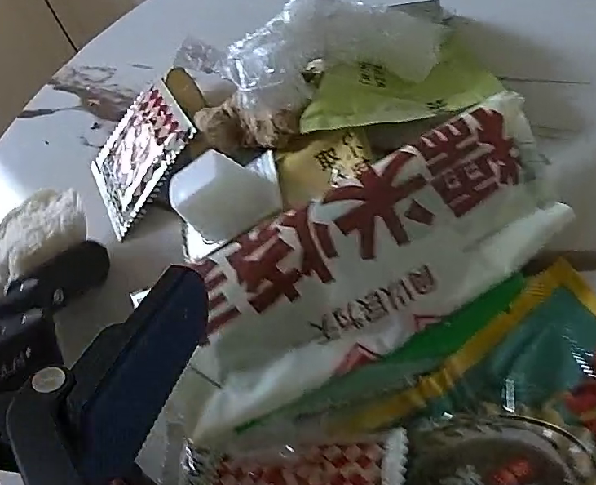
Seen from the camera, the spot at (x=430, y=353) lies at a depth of 14 cm.
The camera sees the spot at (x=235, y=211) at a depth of 19 cm.
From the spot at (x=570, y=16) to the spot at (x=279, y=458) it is 23 cm.
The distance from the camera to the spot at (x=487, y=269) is 15 cm.
